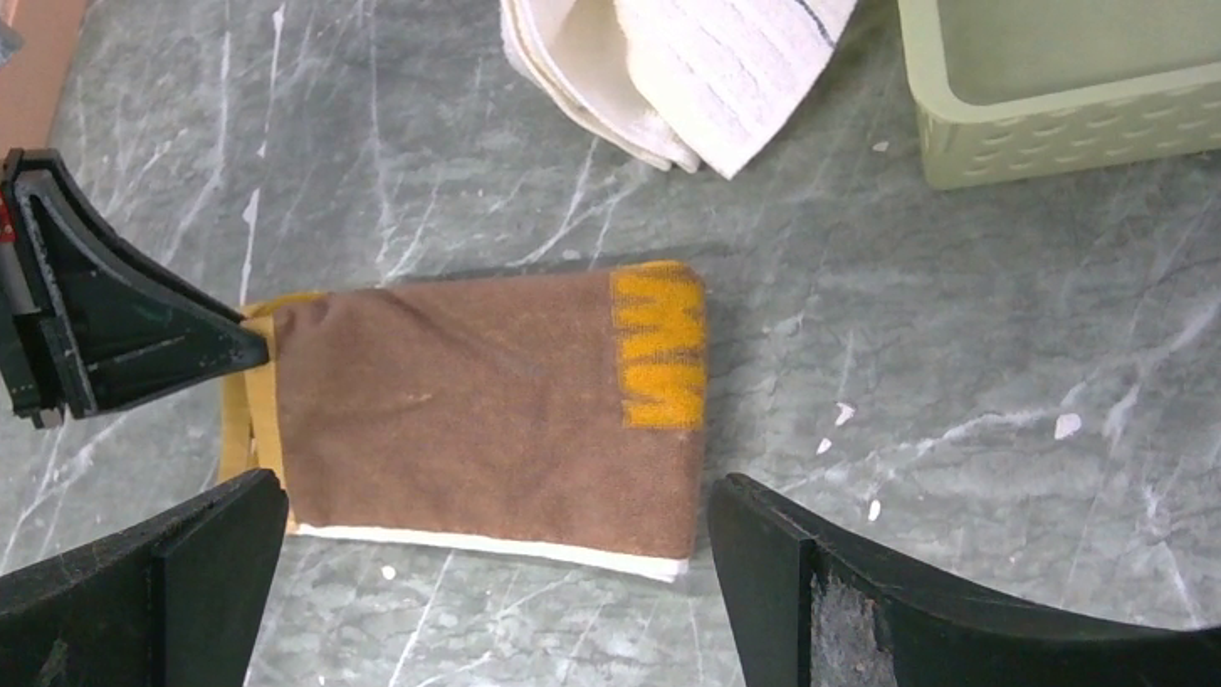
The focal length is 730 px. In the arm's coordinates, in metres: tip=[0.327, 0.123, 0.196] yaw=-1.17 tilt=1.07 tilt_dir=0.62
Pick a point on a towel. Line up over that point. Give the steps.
Towel: pixel (466, 412)
Where the gripper would land: (650, 502)
Gap right in the picture ≈ -0.086 m
Gap up in the picture ≈ 0.042 m
Picture right, in the arm's axes = (cos(yaw), sin(yaw)) = (cos(-1.17), sin(-1.17)) = (0.390, -0.921)
Picture up, in the arm's axes = (-sin(yaw), cos(yaw)) = (0.921, 0.390)
Move = gap right × picture right + gap up × picture up = -0.086 × (0.390, -0.921) + 0.042 × (0.921, 0.390) = (0.005, 0.096) m
Goal = tip + move = (0.327, 0.123) + (0.005, 0.096) = (0.332, 0.219) m
Length of the move = √(0.005² + 0.096²) = 0.096 m
Lined up already (within 0.02 m)? 0.096 ≥ 0.02, so no
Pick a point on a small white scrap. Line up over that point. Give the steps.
Small white scrap: pixel (1070, 424)
Where the gripper would land: (650, 502)
Gap right in the picture ≈ 0.155 m
Gap up in the picture ≈ 0.029 m
Picture right, in the arm's axes = (cos(yaw), sin(yaw)) = (cos(-1.17), sin(-1.17)) = (0.390, -0.921)
Picture up, in the arm's axes = (-sin(yaw), cos(yaw)) = (0.921, 0.390)
Move = gap right × picture right + gap up × picture up = 0.155 × (0.390, -0.921) + 0.029 × (0.921, 0.390) = (0.087, -0.131) m
Goal = tip + move = (0.327, 0.123) + (0.087, -0.131) = (0.414, -0.008) m
Length of the move = √(0.087² + (-0.131)²) = 0.157 m
Lined up already (within 0.02 m)? 0.157 ≥ 0.02, so no
